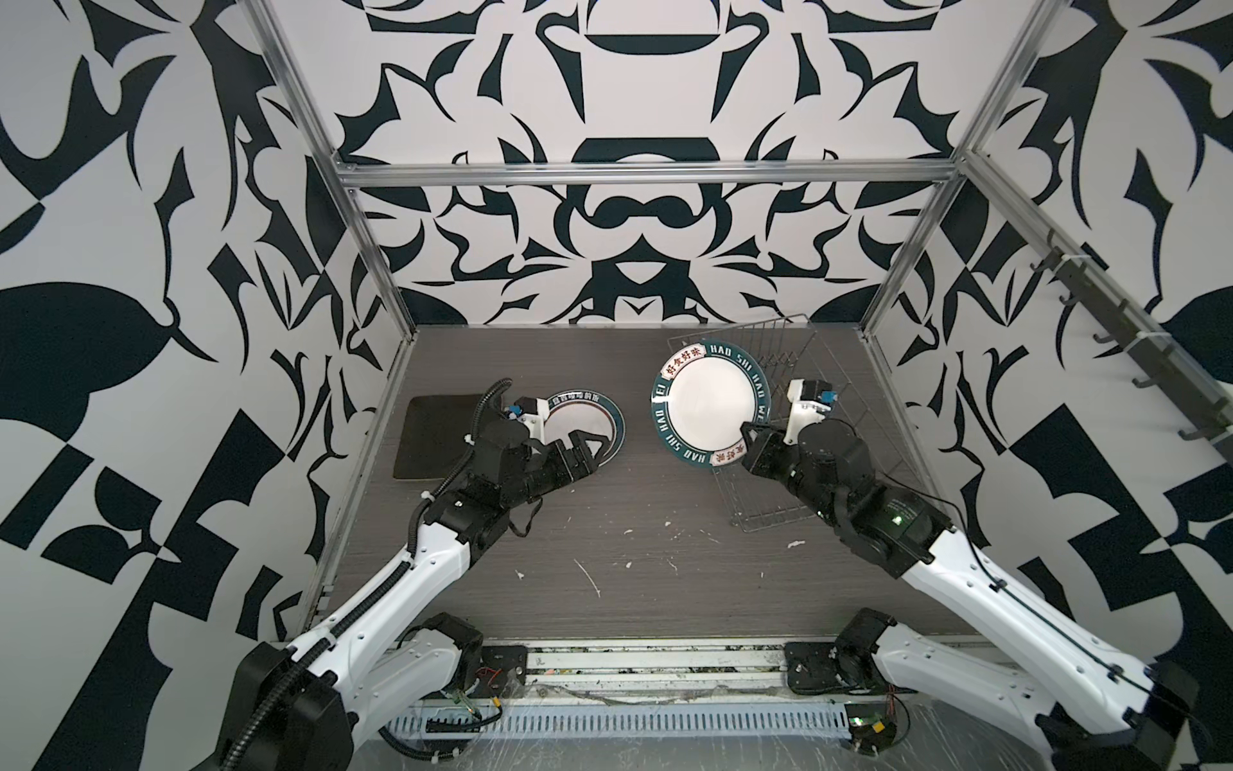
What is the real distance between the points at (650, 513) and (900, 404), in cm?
68.3
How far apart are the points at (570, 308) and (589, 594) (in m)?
0.693
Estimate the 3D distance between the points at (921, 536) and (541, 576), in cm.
60.2
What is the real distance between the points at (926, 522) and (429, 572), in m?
0.520
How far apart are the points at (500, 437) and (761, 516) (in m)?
0.536
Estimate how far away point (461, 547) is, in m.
0.543
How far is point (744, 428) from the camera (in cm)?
73.2
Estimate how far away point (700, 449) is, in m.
0.779
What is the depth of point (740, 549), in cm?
88.1
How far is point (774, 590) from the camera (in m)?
0.843
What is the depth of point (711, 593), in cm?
84.0
